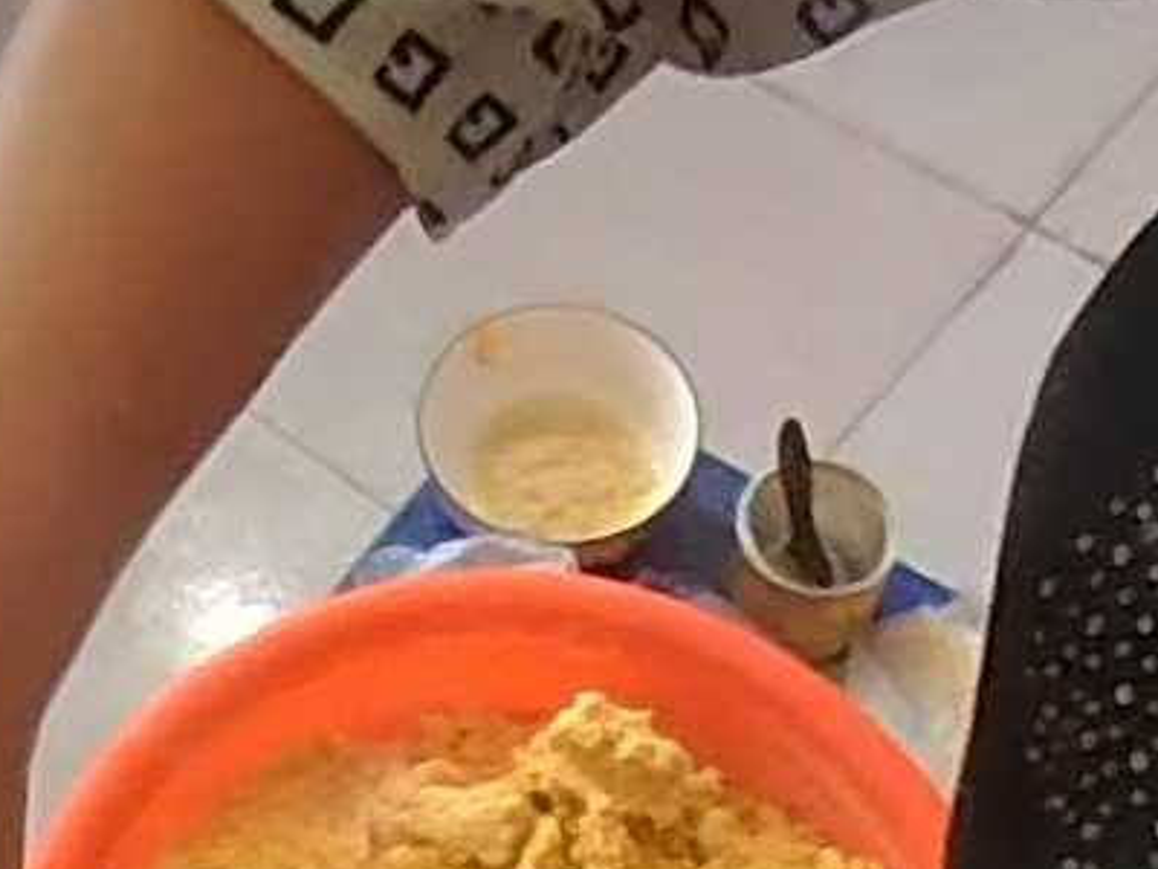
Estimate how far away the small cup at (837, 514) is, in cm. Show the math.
Edges: (734, 529), (895, 529)
Actual span ≈ 8.4 cm
Apparent span = 895 - 734 = 161 px
Focal length ≈ 1870 px
Distance = focal length · actual span / apparent span = 1870 · 8.4 / 161 = 97.6 cm
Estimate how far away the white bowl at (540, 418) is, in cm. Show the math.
Edges: (415, 430), (700, 430)
Actual span ≈ 15.7 cm
Apparent span = 700 - 415 = 285 px
Distance = focal length · actual span / apparent span = 1870 · 15.7 / 285 = 103.0 cm
